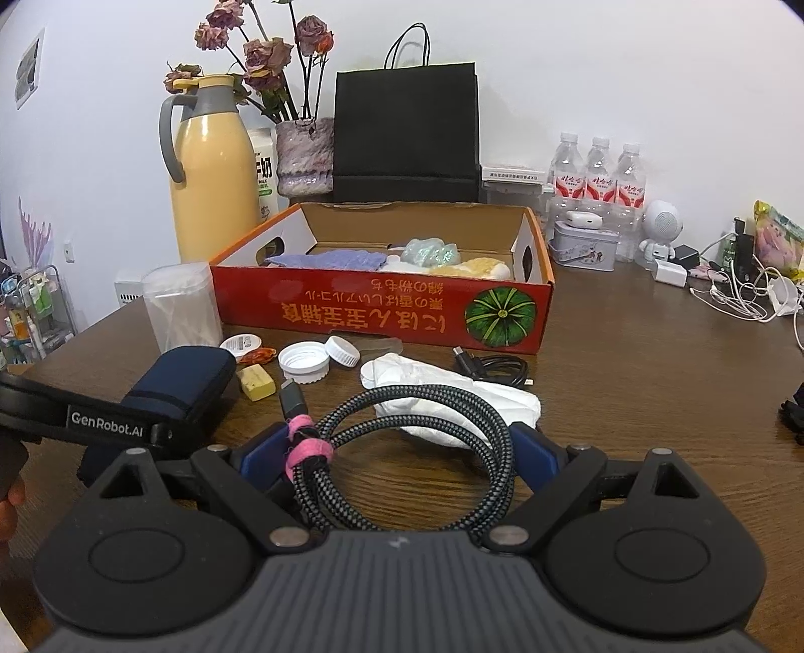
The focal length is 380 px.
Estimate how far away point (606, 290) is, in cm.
46.9
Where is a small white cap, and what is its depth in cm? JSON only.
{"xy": [341, 350], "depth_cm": 28.8}
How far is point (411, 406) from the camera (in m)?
0.174
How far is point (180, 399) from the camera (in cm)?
20.3
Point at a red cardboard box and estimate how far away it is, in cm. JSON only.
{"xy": [501, 316], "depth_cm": 29.8}
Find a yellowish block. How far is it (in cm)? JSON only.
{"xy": [258, 384], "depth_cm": 26.0}
